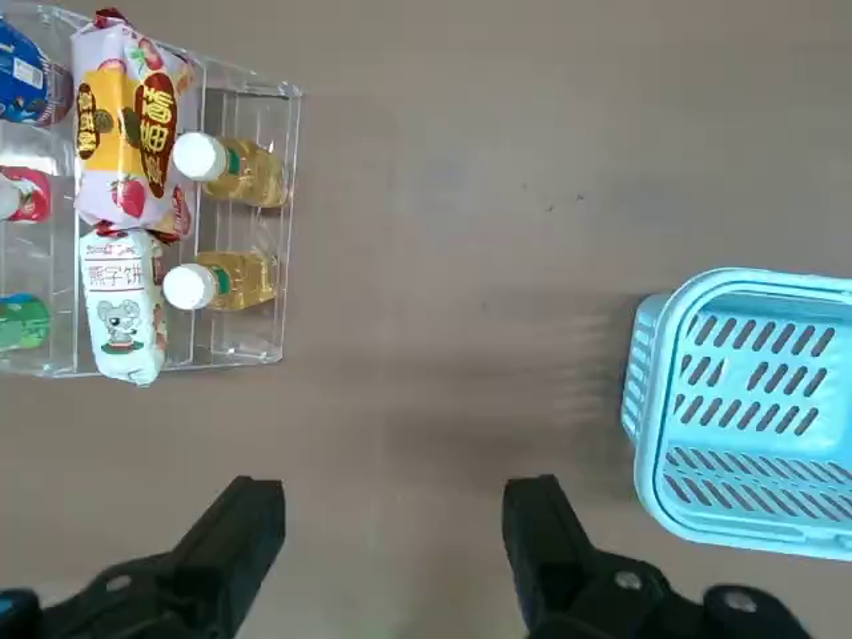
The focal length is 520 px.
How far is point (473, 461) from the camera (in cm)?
62.7
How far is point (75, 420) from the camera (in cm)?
65.1
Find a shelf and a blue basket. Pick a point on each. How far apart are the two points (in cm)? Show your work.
Shelf: pixel (254, 353), depth ≈ 62.4 cm
Blue basket: pixel (744, 406), depth ≈ 59.9 cm
Offset across the image ≈ 58.4 cm
Depth offset = 62.4 − 59.9 = 2.5 cm
Distance = √(offset across the image² + depth offset²) = √(58.4² + 2.5²) = 58.5 cm
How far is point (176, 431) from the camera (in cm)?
64.5
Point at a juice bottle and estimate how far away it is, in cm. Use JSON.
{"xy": [226, 282], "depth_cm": 49.5}
